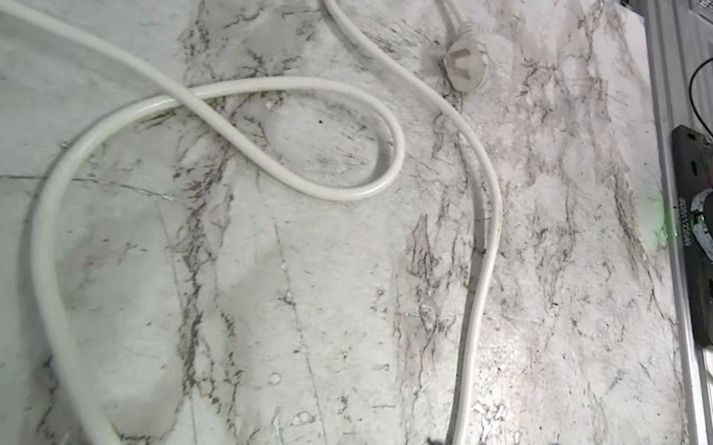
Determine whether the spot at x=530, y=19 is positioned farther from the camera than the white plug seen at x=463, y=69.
yes
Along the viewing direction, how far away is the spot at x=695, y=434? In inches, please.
It's roughly 11.0 in from the lens.
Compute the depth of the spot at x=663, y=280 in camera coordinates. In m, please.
The depth is 0.318 m.
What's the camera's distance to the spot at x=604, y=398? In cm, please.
Approximately 27.3 cm.
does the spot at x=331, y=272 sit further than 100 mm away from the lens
yes
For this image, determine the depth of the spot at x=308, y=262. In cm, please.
Looks like 26.4 cm.
